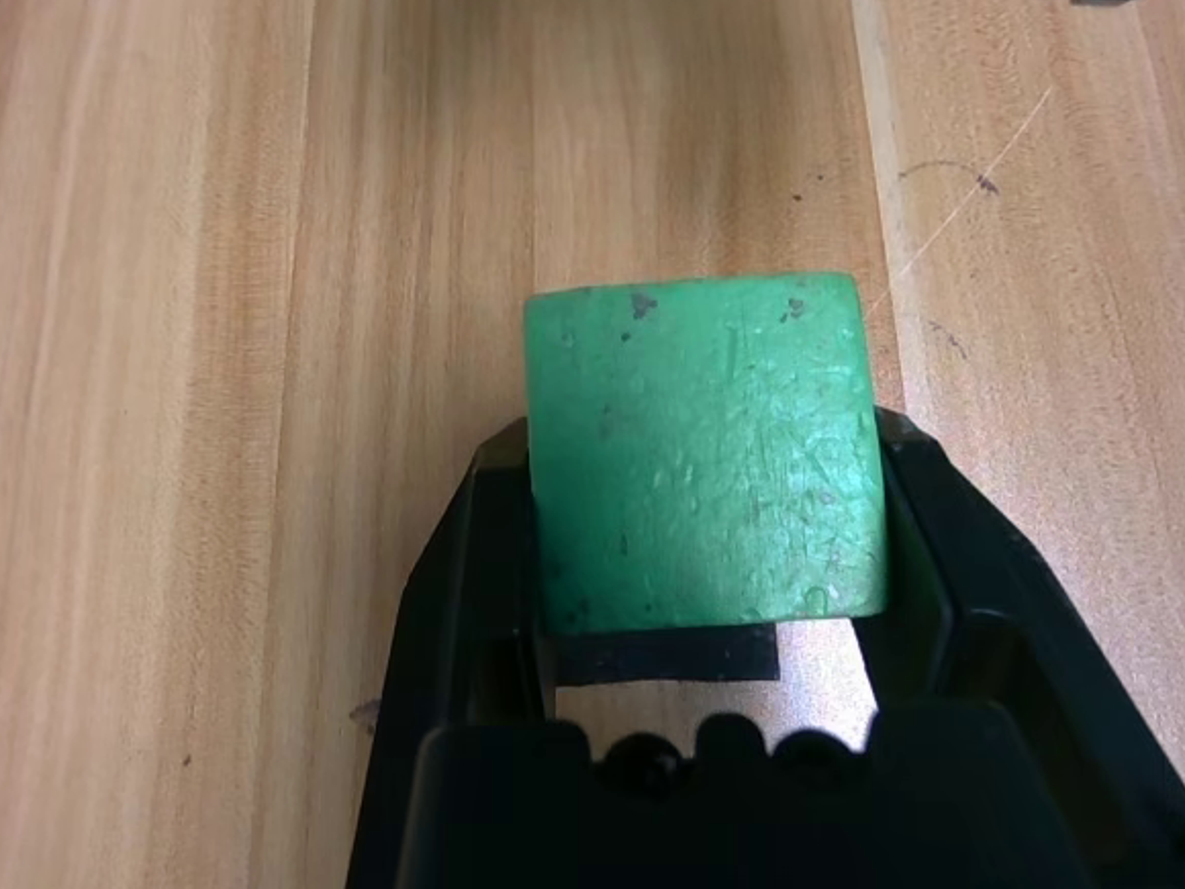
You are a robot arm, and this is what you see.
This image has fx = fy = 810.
For the green block, the width is 0.04 m.
Along the camera's viewing axis, the green block is 0.10 m out.
